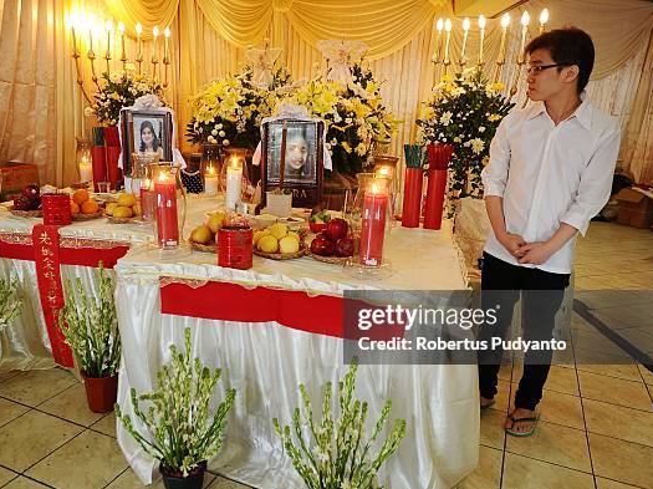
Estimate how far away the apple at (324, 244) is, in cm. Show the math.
Endpoints: (310, 244), (335, 244)
Real span: about 8.4 cm
Apparent span = 335 - 310 = 25 px
Focal length: about 490 px
Depth = focal length * real span / apparent span = 490 * 8.4 / 25 = 164.6 cm
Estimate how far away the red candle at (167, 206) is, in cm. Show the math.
Endpoints: (164, 165), (169, 247)
Real span: about 28.4 cm
Apparent span = sqrt((169 - 164)^2 + (247 - 165)^2) = 82 px
Depth = focal length * real span / apparent span = 490 * 28.4 / 82 = 169.7 cm
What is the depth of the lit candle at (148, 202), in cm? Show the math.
Endpoints: (146, 178), (148, 221)
Real span: about 18.1 cm
Apparent span = sqrt((148 - 146)^2 + (221 - 178)^2) = 43 px
Depth = focal length * real span / apparent span = 490 * 18.1 / 43 = 206.3 cm
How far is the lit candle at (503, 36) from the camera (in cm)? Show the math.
Endpoints: (506, 13), (499, 64)
Real span: about 27.7 cm
Apparent span = sqrt((506 - 499)^2 + (64 - 13)^2) = 51 px
Depth = focal length * real span / apparent span = 490 * 27.7 / 51 = 266.1 cm
